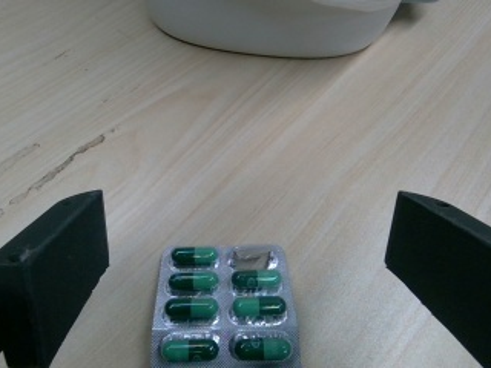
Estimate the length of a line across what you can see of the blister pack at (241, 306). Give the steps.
Real span: about 5.7 cm
Endpoints: (155, 306), (293, 306)
Span in the image = 293 - 155 = 138 px
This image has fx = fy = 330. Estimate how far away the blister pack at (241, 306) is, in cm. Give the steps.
Depth = focal length * real span / span in the image = 330 * 5.7 / 138 = 13.6 cm
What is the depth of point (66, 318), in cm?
7.6
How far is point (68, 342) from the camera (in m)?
0.139
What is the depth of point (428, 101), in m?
0.207
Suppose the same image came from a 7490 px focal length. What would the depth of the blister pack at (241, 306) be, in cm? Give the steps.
Depth = focal length * real span / span in the image = 7490 * 5.7 / 138 = 309.4 cm
